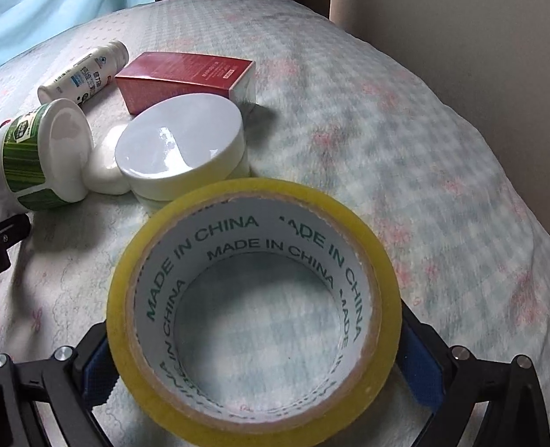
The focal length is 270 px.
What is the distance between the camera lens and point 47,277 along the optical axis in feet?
0.38

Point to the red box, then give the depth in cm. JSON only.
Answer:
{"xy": [185, 78], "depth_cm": 14.1}

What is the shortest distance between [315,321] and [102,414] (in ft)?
0.36

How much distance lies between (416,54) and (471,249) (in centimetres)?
45.9

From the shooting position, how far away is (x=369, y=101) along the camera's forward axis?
0.684 ft

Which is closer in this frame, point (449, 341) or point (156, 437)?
point (156, 437)

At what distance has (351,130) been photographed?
18.3 centimetres

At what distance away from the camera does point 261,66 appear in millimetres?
232

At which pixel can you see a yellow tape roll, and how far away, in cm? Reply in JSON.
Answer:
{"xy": [254, 362], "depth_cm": 10.3}

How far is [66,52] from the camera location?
0.30 meters

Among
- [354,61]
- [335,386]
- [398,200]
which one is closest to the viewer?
[335,386]

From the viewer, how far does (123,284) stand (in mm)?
82

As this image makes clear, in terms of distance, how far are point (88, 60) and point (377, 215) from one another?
0.903 feet

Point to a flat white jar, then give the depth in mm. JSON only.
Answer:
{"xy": [181, 147], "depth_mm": 111}

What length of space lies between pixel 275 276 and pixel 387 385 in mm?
75

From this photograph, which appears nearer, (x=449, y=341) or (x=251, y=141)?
(x=449, y=341)

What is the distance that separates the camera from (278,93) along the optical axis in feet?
0.67

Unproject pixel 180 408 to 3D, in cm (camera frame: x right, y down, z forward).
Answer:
(-2.6, 5.4, 6.0)

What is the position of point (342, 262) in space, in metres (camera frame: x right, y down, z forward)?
(0.026, 0.015, 0.100)

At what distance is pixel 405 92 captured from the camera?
230 millimetres
